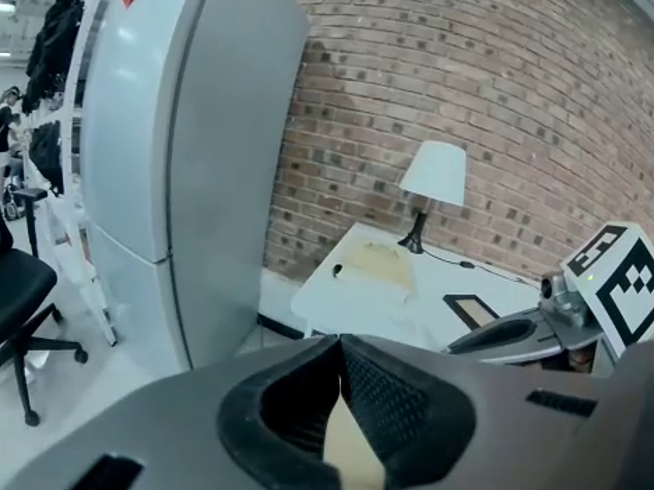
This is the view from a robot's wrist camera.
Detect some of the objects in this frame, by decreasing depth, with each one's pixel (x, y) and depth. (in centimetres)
white table lamp: [436, 171], 57.1 cm
dark picture frame: [454, 302], 42.3 cm

